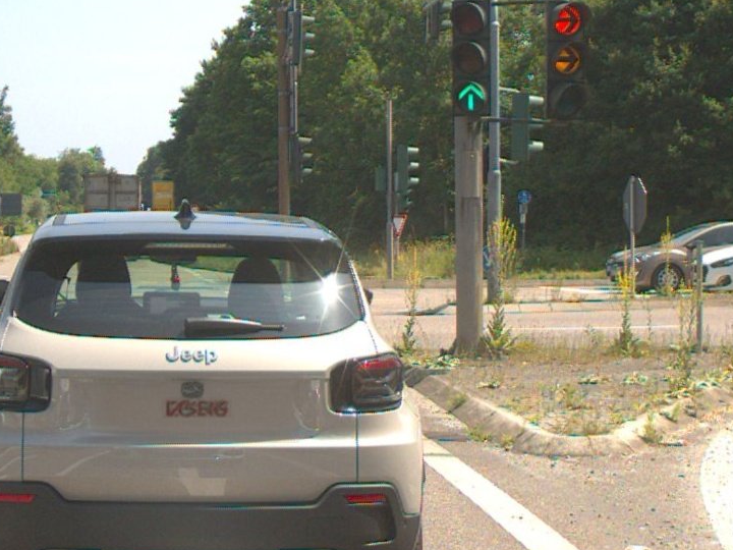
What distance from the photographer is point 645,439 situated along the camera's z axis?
1146cm

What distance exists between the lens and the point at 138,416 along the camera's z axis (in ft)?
18.1

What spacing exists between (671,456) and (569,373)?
4239 millimetres

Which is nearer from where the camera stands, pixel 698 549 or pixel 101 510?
pixel 101 510

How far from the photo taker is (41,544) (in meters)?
5.46

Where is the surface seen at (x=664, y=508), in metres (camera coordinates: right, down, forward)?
(1.60, 1.21, 9.19)

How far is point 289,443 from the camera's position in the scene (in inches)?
220

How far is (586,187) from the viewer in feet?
189

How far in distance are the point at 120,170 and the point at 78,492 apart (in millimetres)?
69960

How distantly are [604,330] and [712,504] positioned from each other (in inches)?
535

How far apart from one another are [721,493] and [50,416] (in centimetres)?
516

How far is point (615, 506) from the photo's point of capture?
9223 millimetres

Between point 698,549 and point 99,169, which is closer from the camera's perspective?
point 698,549

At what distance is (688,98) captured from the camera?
2173 inches

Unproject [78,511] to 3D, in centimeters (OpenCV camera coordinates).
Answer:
(-96, 75, 544)

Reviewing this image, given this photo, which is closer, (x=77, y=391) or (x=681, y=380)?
(x=77, y=391)

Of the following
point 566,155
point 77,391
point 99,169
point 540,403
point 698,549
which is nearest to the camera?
point 77,391

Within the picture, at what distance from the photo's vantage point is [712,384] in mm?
14351

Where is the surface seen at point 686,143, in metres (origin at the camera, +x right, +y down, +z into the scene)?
(10.37, -4.12, 54.91)

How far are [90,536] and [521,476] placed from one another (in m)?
5.15

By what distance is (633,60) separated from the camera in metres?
55.9

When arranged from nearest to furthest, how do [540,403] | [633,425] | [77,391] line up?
[77,391]
[633,425]
[540,403]

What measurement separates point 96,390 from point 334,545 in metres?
0.94
